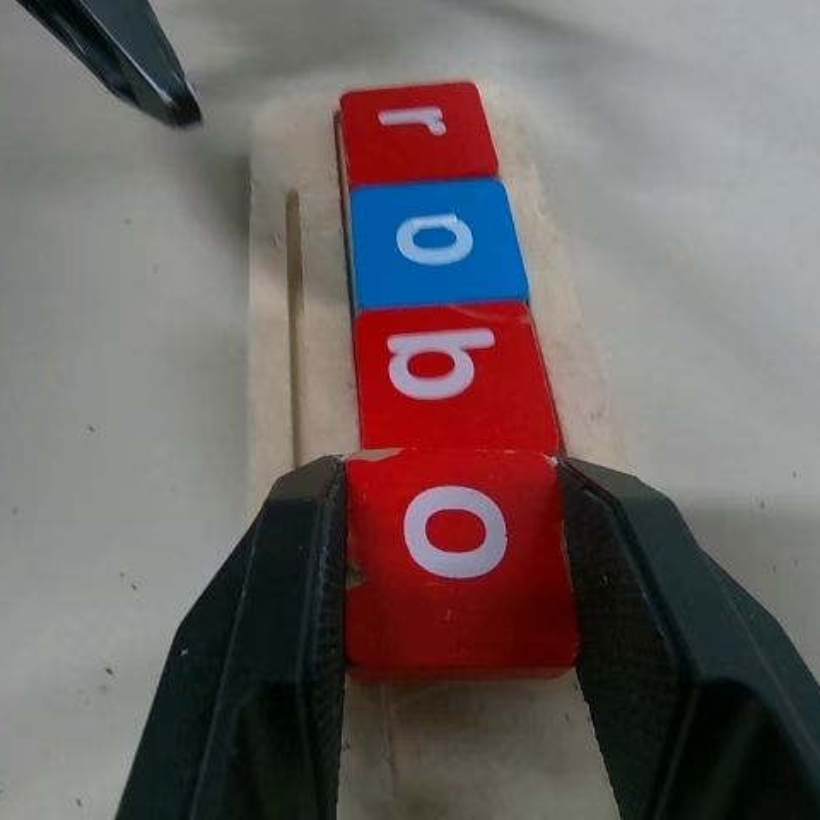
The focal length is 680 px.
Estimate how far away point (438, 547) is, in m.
0.087
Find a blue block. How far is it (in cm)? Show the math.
Pixel: (433, 243)
Endpoints: (353, 250), (516, 238)
Size in the image = sqrt((516 - 353)^2 + (250 - 238)^2) = 163 px
Actual size ≈ 2.9 cm
Distance from the camera = focal length * actual size / size in the image = 680 * 2.9 / 163 = 12.1 cm
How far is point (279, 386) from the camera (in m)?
0.114
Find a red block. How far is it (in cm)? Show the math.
Pixel: (458, 593)
Endpoints: (459, 452), (463, 678)
Size in the image = sqrt((463 - 459)^2 + (678 - 452)^2) = 226 px
Actual size ≈ 2.9 cm
Distance from the camera = focal length * actual size / size in the image = 680 * 2.9 / 226 = 8.7 cm
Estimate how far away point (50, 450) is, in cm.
11.4
